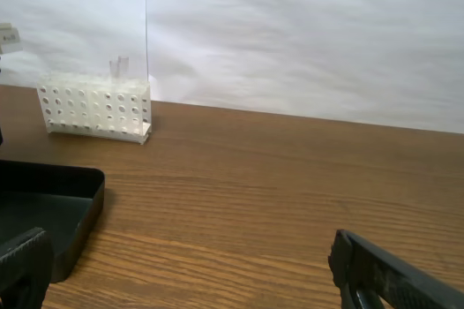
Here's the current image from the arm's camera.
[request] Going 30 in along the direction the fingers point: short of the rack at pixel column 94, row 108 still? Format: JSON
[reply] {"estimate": false}
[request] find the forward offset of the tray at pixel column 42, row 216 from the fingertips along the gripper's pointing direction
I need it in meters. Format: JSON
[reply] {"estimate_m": 0.191}
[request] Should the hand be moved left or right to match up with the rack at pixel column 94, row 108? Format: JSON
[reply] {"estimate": "left"}
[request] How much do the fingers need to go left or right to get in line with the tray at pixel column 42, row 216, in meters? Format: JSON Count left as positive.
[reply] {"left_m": 0.180}
